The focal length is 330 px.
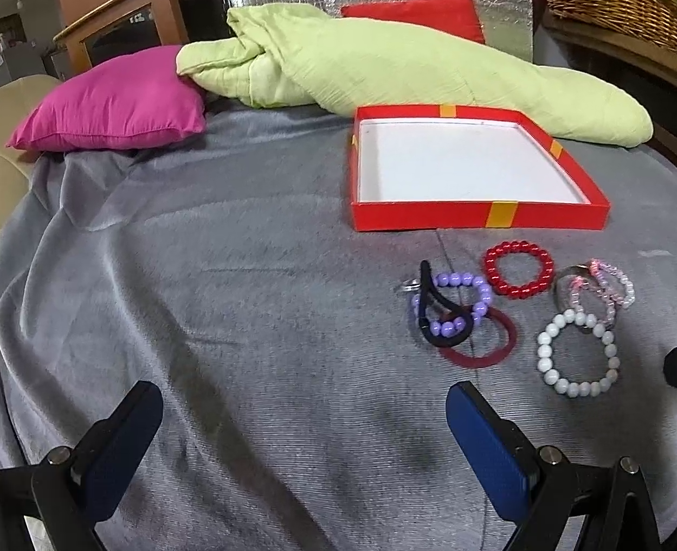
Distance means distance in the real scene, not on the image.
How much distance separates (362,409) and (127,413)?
134 mm

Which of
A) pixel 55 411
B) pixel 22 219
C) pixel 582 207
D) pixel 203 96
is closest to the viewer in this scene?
pixel 55 411

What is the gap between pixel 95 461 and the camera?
0.178ft

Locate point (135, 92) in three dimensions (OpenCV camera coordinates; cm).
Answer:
(-34.0, -32.6, 43.4)

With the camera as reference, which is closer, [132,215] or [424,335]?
[424,335]

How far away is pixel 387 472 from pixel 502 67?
54.8 cm

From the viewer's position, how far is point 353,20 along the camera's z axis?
43.0 centimetres

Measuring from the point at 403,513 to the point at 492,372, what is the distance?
98 millimetres

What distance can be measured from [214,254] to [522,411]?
0.902 ft

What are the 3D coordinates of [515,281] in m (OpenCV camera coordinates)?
(0.136, 0.003, 0.229)

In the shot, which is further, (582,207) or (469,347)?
(582,207)

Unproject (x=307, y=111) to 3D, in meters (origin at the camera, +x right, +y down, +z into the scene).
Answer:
(-0.046, -0.275, 0.509)

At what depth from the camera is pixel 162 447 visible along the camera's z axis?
0.555ft

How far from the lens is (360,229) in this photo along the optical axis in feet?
0.966

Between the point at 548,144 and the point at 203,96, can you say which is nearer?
the point at 548,144

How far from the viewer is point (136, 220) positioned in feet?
1.188

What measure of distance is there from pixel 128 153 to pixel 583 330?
686mm

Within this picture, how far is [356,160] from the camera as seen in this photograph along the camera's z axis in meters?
0.360

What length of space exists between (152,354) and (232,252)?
0.121 meters

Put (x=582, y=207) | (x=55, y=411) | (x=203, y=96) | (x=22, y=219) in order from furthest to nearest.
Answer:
(x=203, y=96) > (x=22, y=219) > (x=582, y=207) > (x=55, y=411)

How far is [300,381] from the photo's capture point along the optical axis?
0.195 metres

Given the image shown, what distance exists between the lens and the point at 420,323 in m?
0.202

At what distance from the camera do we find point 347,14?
0.783m
